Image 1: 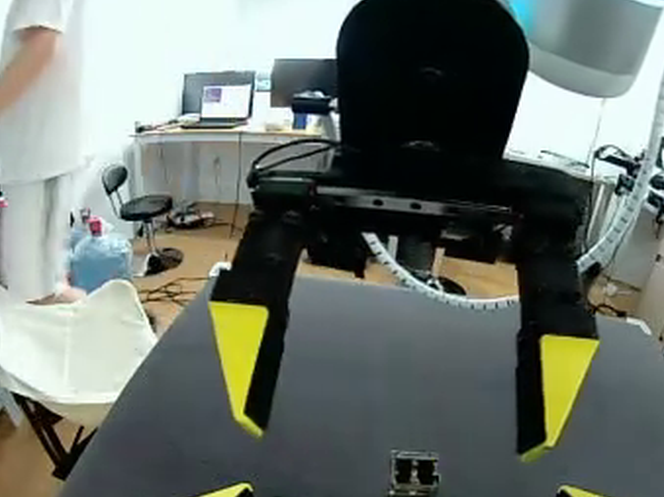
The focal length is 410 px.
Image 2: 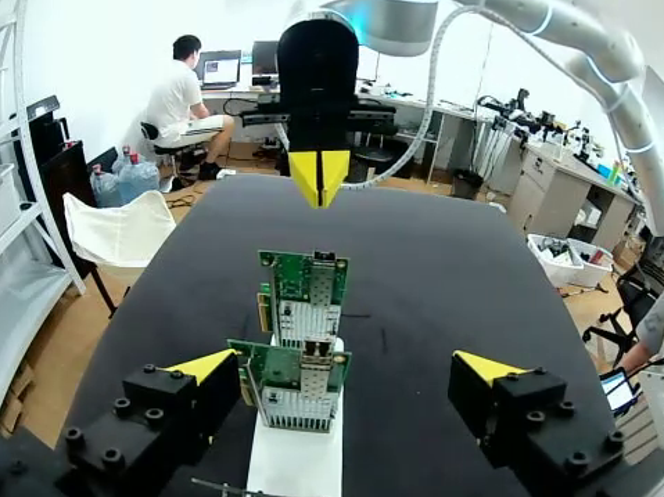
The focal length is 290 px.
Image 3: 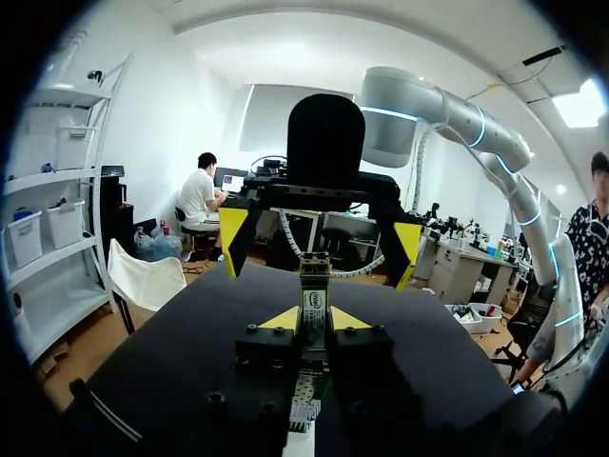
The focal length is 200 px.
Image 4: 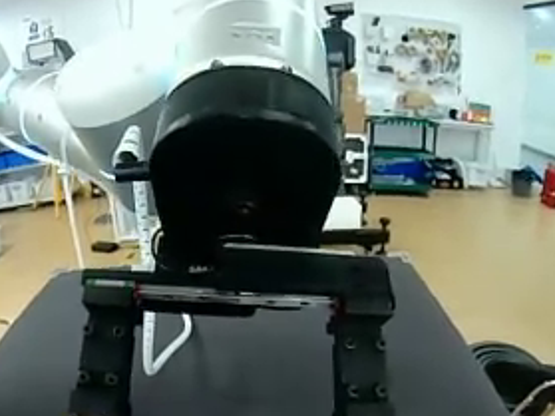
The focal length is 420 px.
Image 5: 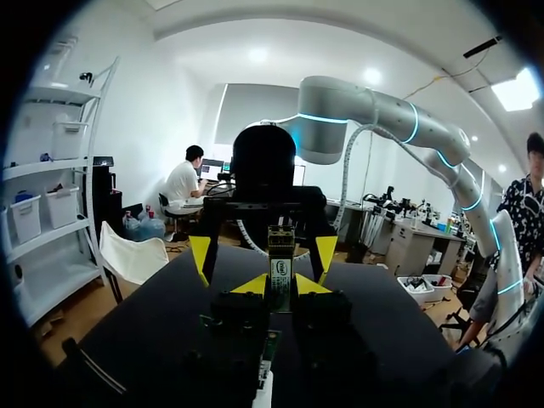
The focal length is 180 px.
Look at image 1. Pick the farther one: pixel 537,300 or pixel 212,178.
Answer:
pixel 212,178
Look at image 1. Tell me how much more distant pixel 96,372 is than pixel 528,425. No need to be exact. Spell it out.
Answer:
eighty-eight centimetres
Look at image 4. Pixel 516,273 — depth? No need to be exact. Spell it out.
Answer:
two hundred twenty-eight centimetres
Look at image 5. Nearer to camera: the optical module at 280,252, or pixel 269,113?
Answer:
the optical module at 280,252
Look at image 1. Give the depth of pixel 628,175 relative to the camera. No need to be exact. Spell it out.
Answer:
one hundred eighty-seven centimetres
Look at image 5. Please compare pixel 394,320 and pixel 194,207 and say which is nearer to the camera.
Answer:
pixel 394,320
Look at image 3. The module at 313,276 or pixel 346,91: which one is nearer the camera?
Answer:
the module at 313,276
